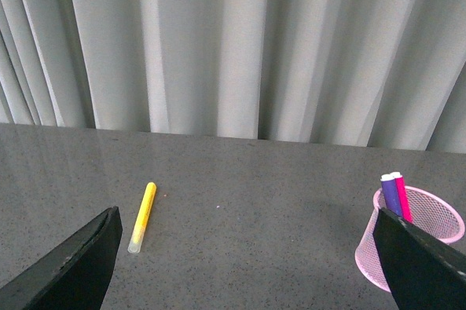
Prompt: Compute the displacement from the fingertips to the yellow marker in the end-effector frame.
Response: left by 113 mm; down by 233 mm; forward by 222 mm

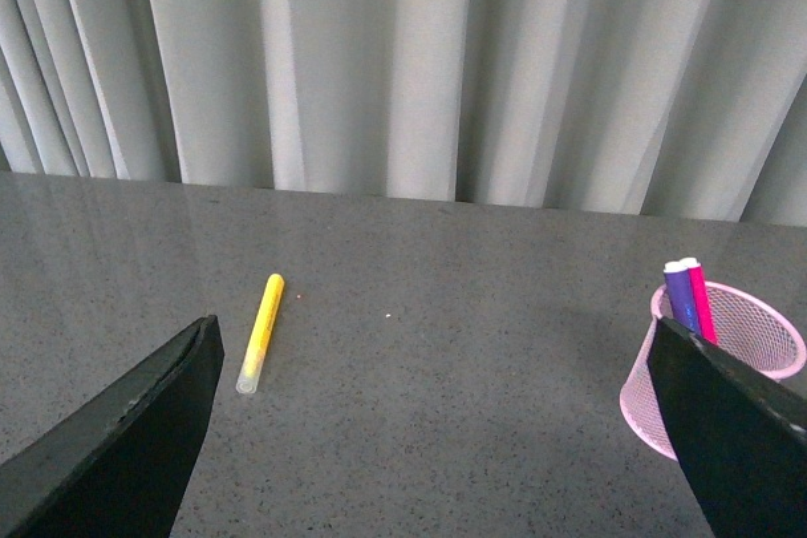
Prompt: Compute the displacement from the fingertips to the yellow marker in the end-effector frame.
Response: left by 110 mm; down by 233 mm; forward by 223 mm

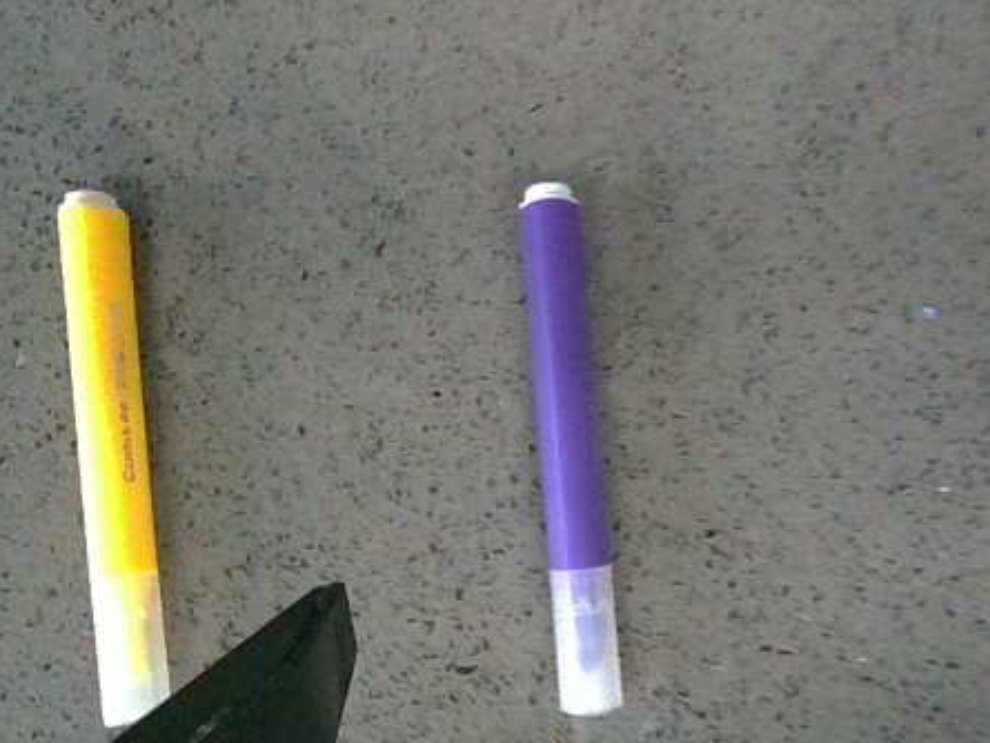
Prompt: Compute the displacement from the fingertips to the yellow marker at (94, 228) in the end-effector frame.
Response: left by 139 mm; up by 5 mm; forward by 138 mm

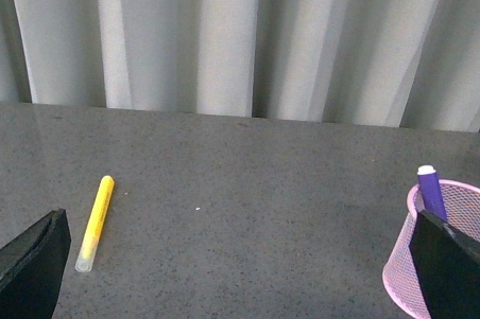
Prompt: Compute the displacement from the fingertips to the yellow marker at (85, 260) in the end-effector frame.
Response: left by 115 mm; down by 232 mm; forward by 214 mm

